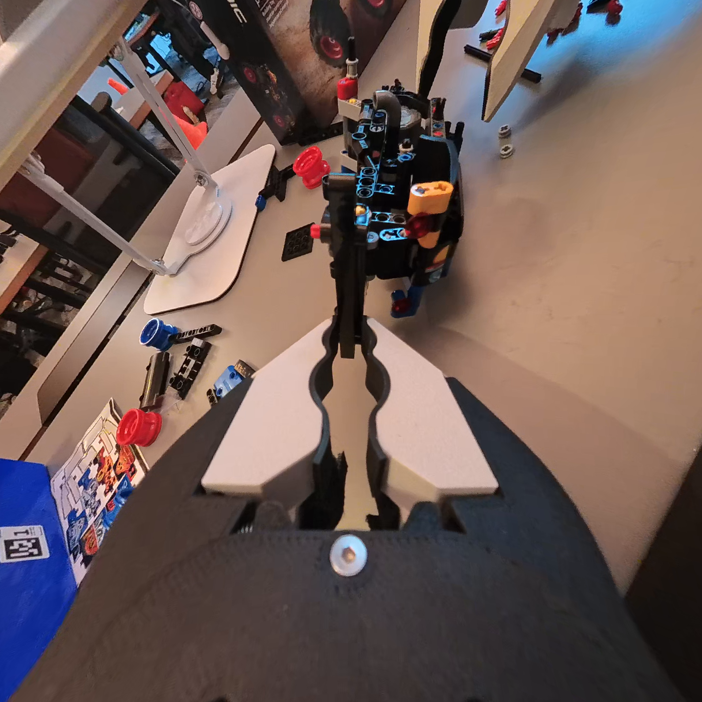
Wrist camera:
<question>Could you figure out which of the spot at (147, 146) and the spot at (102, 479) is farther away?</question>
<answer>the spot at (147, 146)</answer>
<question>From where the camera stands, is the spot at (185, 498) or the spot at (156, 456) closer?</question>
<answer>the spot at (185, 498)</answer>
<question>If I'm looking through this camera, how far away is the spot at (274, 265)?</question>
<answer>~272mm</answer>
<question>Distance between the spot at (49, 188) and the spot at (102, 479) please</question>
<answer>~253mm</answer>
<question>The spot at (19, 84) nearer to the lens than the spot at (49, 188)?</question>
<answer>yes</answer>
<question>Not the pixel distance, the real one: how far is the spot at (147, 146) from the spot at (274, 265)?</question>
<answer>~1317mm</answer>
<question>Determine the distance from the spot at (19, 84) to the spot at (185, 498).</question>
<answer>~307mm</answer>
